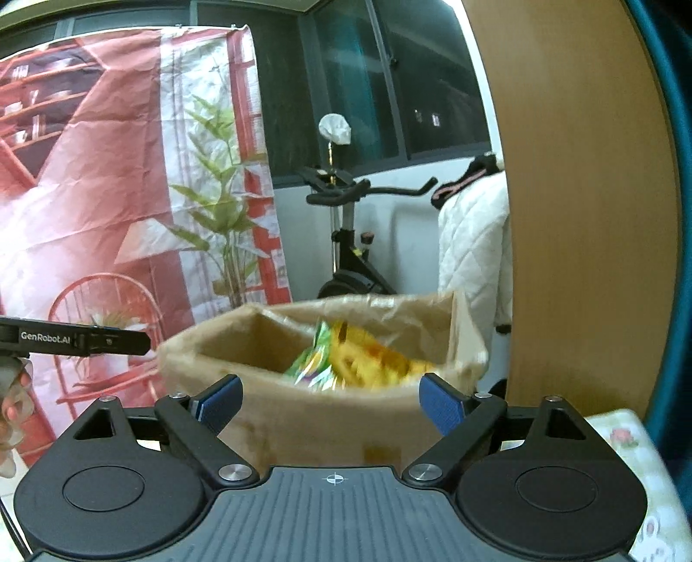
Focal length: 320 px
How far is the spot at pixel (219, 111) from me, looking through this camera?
97.8 centimetres
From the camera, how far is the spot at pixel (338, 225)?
173.8 centimetres
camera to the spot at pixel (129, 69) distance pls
72.3 centimetres
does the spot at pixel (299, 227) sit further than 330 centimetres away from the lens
no
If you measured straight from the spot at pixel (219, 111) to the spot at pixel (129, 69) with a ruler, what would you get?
39.5 centimetres
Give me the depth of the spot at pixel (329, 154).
166.1 centimetres
